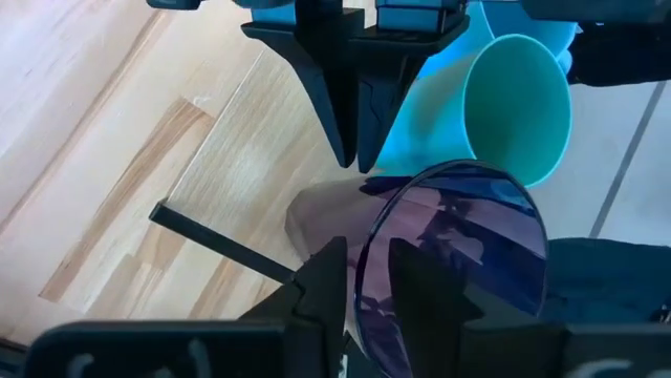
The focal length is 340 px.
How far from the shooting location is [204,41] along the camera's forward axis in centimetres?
36.6

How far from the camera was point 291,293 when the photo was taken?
68 millimetres

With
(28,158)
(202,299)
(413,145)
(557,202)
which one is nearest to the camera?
(413,145)

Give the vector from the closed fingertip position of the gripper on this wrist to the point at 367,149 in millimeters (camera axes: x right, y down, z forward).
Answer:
(4, -39, 51)

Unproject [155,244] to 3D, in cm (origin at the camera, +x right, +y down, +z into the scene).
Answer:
(-19.5, 5.5, 36.0)

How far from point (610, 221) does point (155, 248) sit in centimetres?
215.8

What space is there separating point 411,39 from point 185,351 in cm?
11.2

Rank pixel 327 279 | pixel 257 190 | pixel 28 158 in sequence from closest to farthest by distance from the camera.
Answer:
pixel 327 279
pixel 257 190
pixel 28 158

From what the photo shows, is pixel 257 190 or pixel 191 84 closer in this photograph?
pixel 257 190

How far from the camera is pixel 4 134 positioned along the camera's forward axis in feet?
1.006

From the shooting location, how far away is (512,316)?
0.192 ft

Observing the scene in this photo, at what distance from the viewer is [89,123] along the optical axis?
0.331 metres

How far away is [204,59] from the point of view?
1.204ft

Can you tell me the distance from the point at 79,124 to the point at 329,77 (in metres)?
0.307

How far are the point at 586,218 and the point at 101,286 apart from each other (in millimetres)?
1972

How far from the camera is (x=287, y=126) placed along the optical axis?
0.258 meters

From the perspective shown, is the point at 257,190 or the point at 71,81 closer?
the point at 257,190

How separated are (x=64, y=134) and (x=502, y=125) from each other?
0.383 meters

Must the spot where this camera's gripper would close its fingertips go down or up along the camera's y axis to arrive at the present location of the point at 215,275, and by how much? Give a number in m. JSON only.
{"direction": "down", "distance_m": 0.075}

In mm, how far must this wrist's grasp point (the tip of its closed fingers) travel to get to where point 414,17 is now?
80

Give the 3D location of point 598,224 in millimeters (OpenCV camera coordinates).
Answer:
(1317, 159, 1704)

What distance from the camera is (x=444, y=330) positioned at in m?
0.062

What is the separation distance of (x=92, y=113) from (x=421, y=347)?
382 millimetres

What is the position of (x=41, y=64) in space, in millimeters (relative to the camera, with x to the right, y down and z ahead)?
(-277, -119, 313)

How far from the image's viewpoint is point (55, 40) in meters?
0.316

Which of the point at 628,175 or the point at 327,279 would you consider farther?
the point at 628,175

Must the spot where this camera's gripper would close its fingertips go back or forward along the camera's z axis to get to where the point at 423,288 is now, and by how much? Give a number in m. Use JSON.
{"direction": "back", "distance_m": 0.038}
